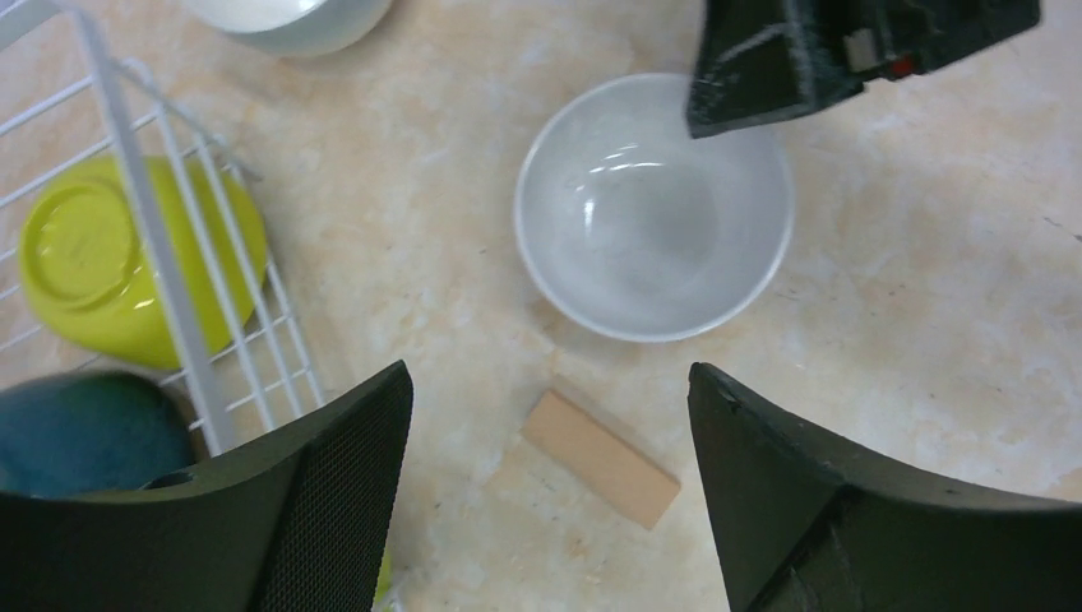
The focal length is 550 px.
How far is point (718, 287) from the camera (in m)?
0.26
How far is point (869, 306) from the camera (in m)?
0.25
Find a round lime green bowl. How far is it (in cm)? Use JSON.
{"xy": [84, 267], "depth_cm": 24.4}
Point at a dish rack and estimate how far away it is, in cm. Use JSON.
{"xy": [110, 115], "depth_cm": 19.6}
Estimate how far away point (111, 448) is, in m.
0.24
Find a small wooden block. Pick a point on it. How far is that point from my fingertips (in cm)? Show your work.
Where the fingertips would meet: at (550, 378), depth ≈ 14.9 cm
Small wooden block: at (565, 432), depth ≈ 25.7 cm
Ahead = object depth - fingertip depth = 25.7 - 14.9 = 10.8 cm
Right of the fingertips ≈ 0.7 cm
Down from the fingertips ≈ 4.0 cm
Straight-line distance = √(ahead² + right² + down²) = √(10.8² + 0.7² + 4.0²) = 11.5 cm
